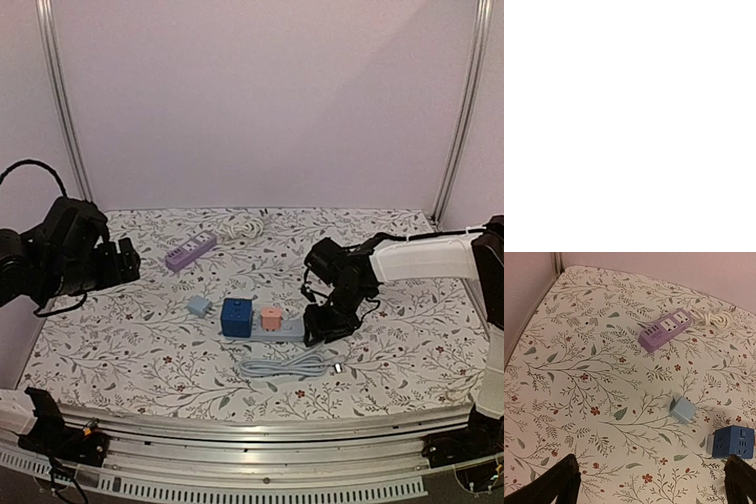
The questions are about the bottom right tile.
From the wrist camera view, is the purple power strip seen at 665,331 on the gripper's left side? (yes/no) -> no
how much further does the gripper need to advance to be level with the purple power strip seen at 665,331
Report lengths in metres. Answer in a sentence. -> The fingertips would draw level with the purple power strip seen at 665,331 after a forward move of 0.356 m.
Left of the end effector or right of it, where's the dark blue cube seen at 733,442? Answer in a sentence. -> Horizontally, the dark blue cube seen at 733,442 is offset from the gripper to the right.
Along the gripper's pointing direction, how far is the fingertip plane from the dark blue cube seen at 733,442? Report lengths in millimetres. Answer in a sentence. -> Looking down the gripper's axis, the fingertips are behind the dark blue cube seen at 733,442 by 140 mm.
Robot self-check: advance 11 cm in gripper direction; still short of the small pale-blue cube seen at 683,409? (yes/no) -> yes
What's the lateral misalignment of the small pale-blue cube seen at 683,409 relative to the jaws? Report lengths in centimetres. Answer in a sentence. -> Measured left/right from the fingertips, the small pale-blue cube seen at 683,409 sits 6.2 cm to the right.
